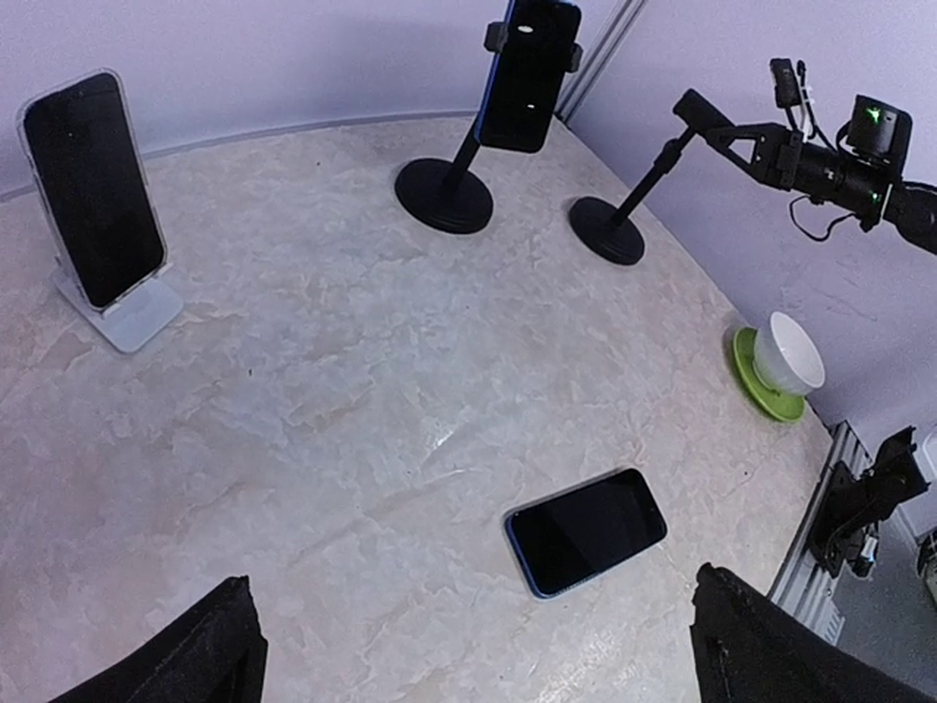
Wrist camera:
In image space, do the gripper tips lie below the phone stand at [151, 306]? yes
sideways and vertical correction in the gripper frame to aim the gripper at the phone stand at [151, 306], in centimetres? 24.0 left, then 3.1 down
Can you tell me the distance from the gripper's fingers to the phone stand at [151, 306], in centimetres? 35.4
